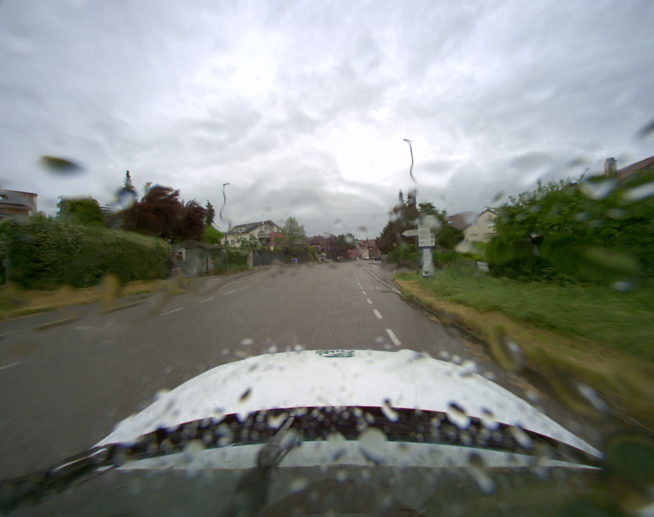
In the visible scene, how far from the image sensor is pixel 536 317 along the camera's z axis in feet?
14.2

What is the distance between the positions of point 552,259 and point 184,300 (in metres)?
13.2

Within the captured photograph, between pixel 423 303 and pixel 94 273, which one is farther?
pixel 94 273

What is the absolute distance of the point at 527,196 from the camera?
9.24 m

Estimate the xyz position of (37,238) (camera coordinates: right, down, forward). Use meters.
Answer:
(-11.15, -0.69, 9.28)

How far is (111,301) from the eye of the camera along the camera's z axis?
860cm

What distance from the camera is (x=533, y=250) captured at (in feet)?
35.4

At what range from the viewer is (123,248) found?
12.7m

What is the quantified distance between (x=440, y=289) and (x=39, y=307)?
12.2 meters

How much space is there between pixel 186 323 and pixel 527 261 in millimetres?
11853

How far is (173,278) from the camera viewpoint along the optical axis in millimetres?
16678

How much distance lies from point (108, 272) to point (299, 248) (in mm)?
40632

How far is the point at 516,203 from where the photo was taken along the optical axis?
31.5 feet

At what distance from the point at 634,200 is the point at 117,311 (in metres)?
15.3

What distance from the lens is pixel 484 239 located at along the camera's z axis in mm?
10721

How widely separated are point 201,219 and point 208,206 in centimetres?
1800

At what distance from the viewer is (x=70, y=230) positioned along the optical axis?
1037cm

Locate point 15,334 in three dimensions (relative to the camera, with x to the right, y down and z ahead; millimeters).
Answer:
(-6229, 1512, 4827)

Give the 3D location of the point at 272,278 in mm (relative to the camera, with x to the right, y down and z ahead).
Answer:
(-4740, 1669, 19782)

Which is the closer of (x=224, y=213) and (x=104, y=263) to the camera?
(x=104, y=263)

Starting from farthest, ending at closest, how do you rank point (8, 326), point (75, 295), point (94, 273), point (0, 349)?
point (94, 273) → point (75, 295) → point (8, 326) → point (0, 349)

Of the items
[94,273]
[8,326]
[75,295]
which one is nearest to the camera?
[8,326]

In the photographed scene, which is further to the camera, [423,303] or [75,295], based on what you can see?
[75,295]
